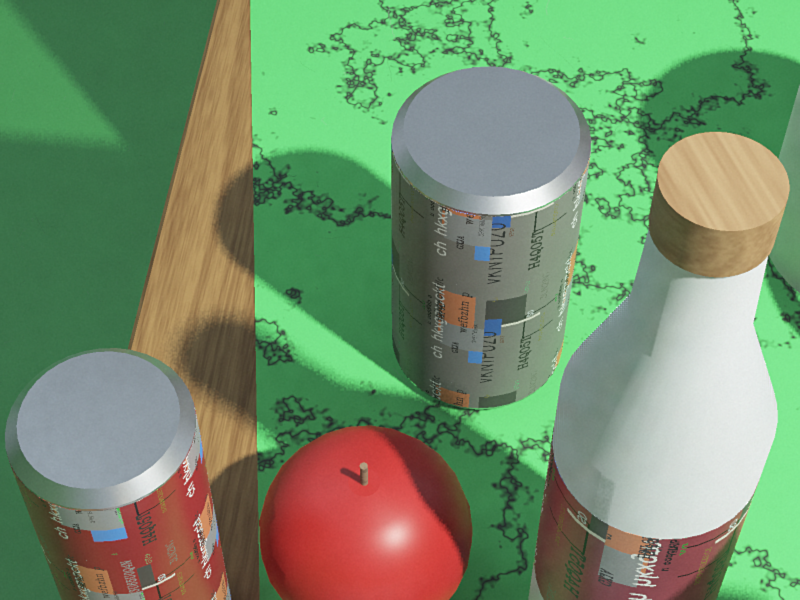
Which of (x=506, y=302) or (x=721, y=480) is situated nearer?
(x=721, y=480)

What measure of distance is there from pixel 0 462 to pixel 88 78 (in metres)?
0.434

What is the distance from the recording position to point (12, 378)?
52.64 inches

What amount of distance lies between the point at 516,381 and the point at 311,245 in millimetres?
114

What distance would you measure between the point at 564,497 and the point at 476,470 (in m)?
0.133

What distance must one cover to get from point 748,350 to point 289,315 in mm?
259

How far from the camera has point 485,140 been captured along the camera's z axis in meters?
0.517

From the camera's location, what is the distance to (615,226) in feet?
2.144

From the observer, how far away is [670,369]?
398 mm

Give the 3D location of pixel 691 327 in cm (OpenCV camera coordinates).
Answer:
(7.1, 0.7, 38.4)

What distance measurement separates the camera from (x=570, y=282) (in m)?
0.567

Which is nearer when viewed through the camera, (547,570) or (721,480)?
(721,480)

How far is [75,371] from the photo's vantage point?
44.9cm

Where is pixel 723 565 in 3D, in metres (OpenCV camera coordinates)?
(0.096, 0.079, 0.472)

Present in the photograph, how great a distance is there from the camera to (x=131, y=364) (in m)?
0.451

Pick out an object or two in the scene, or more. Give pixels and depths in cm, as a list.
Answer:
- bottle [669, 394]: 40.2 cm

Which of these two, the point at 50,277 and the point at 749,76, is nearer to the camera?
the point at 749,76

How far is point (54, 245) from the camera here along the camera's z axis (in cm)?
142.3
